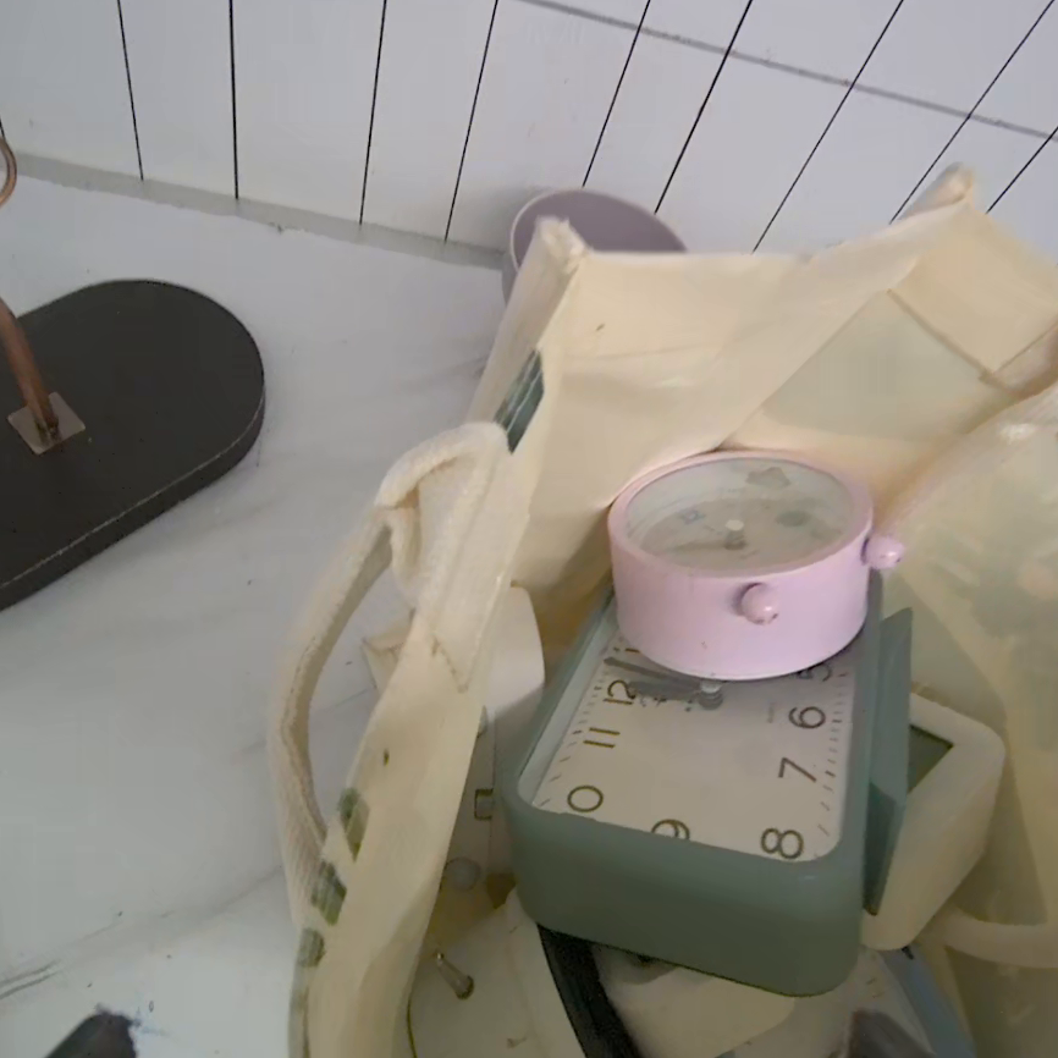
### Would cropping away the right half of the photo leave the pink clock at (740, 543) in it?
no

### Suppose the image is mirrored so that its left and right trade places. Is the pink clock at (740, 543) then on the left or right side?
left

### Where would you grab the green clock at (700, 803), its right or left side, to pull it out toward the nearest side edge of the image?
right

